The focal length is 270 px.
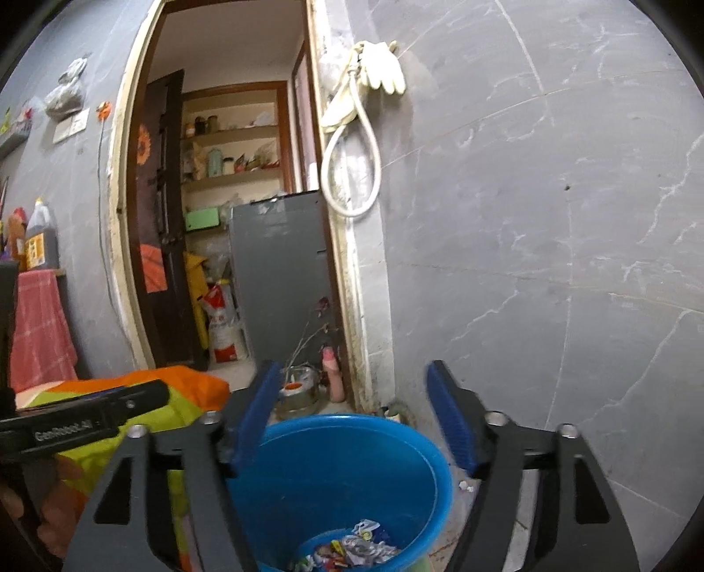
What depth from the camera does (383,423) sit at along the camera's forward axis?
1.106 feet

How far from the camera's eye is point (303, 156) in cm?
173.5

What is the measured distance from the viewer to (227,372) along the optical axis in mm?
1415

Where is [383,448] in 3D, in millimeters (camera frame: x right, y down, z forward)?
(46, 212, 325)

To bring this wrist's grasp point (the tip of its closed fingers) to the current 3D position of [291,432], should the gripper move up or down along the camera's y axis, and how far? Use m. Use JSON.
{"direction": "down", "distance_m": 0.162}

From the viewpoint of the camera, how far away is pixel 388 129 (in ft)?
2.192

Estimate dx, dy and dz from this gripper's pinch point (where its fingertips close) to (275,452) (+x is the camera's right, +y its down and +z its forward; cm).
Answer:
(-10.6, 19.0, 19.6)

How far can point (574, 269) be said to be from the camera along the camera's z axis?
29.0 cm

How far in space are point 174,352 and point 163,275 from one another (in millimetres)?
461

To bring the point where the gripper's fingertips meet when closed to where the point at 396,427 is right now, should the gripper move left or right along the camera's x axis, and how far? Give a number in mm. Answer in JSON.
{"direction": "right", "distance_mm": 61}

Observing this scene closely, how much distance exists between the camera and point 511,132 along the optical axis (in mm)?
332

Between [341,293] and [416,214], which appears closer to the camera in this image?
[416,214]

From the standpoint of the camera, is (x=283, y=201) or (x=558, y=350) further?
(x=283, y=201)

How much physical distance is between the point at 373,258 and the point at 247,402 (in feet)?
2.580

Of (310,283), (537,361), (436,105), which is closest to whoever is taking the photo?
(537,361)

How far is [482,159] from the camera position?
0.413 meters

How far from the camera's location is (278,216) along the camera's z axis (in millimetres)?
1097

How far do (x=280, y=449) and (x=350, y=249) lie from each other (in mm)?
623

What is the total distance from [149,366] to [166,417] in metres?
0.618

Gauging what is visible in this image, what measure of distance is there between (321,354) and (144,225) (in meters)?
1.253

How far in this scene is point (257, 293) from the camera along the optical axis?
1.105 m

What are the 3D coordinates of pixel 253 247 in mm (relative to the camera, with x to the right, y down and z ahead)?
(-402, -193, 1072)

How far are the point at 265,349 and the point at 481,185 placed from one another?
3.410 ft

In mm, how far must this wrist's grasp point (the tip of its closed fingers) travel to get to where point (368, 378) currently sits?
837

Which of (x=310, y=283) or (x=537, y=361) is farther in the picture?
(x=310, y=283)

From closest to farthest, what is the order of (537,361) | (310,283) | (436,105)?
(537,361) → (436,105) → (310,283)

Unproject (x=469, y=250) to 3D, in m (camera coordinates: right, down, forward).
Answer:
(0.242, -0.086, 0.504)
